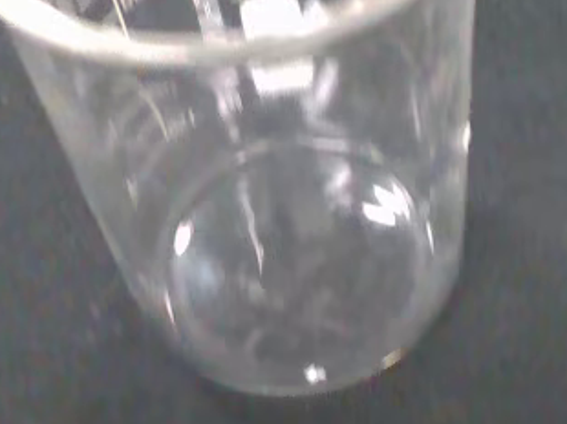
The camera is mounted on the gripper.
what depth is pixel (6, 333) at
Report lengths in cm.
21.2 centimetres.

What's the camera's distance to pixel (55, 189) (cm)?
23.1 centimetres.

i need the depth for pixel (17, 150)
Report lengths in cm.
23.8 centimetres.

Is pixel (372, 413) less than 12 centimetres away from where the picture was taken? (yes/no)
No.

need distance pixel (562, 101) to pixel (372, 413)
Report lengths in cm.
8.0 centimetres.

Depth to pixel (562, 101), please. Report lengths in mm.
233 millimetres.

